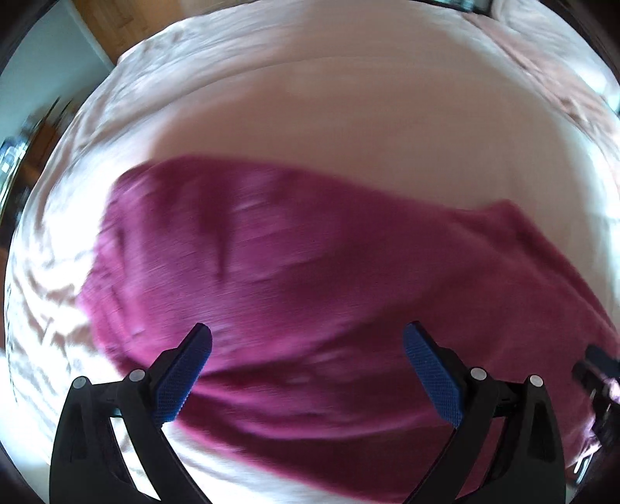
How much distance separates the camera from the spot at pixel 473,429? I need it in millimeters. 40
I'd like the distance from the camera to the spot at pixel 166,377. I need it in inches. 2.6
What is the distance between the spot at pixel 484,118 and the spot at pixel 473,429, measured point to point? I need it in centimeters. 34.0
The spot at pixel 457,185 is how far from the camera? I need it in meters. 0.196
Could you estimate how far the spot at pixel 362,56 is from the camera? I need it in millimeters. 263
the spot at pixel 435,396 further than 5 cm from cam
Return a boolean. True
